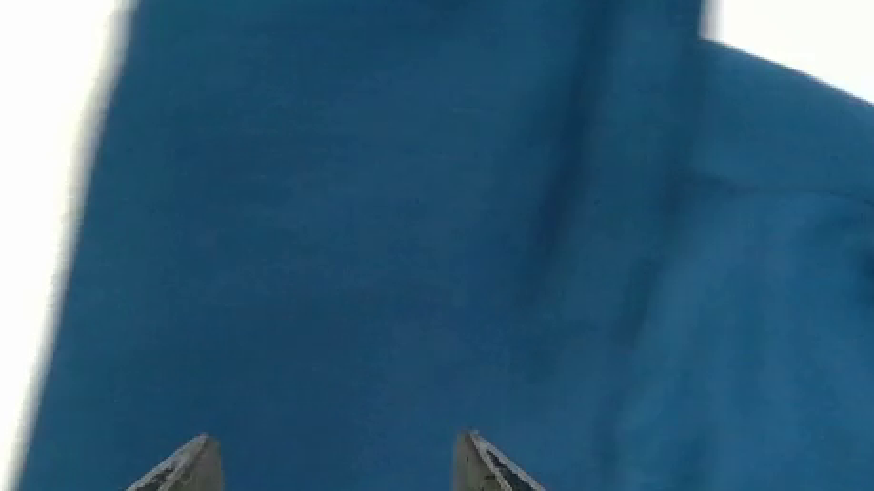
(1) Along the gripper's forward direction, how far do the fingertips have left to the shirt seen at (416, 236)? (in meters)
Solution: 0.105 m
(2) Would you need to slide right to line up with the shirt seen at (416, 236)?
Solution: yes
